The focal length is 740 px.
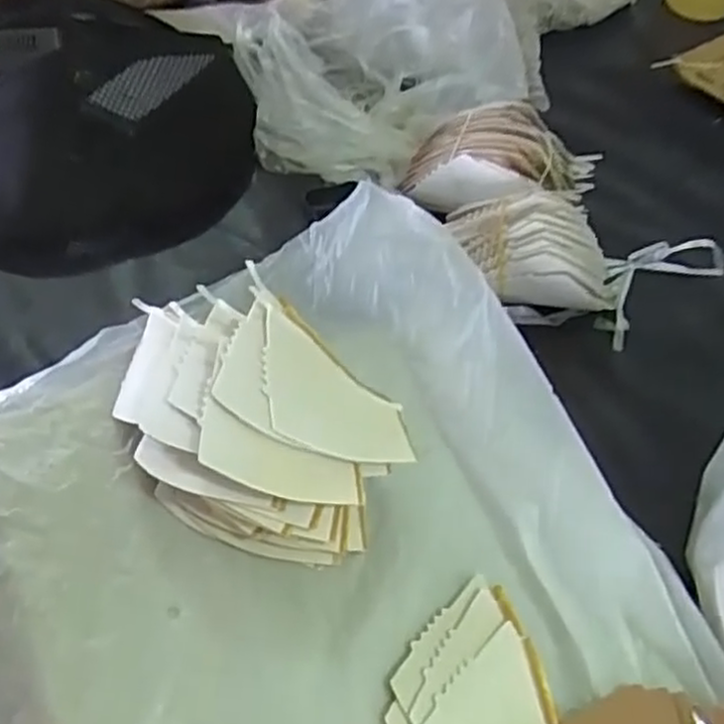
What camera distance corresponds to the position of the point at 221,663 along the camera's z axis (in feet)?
1.040

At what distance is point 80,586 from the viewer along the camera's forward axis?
0.318 m

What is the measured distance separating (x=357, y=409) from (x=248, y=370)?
2.26 inches

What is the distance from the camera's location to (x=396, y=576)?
36.6cm

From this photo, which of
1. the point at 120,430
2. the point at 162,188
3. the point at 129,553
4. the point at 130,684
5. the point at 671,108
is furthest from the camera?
the point at 671,108

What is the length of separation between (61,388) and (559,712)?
0.295 meters

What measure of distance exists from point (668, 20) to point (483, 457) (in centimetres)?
67.7

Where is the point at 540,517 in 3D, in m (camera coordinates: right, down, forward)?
(0.085, 0.080, 0.390)

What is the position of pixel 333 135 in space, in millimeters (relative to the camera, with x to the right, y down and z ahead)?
(-27, -162, 551)

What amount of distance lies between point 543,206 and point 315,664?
328mm

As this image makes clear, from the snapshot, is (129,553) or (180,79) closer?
(129,553)

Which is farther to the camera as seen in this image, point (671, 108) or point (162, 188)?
point (671, 108)

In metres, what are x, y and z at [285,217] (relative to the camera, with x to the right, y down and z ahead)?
(-0.061, -0.102, 0.535)

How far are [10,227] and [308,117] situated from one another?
227 mm

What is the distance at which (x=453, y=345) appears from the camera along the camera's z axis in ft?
1.449

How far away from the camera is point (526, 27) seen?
2.235 ft

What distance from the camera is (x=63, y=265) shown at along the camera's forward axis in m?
0.481

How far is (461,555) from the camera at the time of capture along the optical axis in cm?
37.8

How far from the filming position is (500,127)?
21.58 inches

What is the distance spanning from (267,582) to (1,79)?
1.252ft

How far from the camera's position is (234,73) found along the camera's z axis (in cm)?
58.6

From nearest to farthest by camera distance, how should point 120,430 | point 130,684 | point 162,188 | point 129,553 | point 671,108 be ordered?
point 130,684 < point 129,553 < point 120,430 < point 162,188 < point 671,108

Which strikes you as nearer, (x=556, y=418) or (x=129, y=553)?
(x=129, y=553)
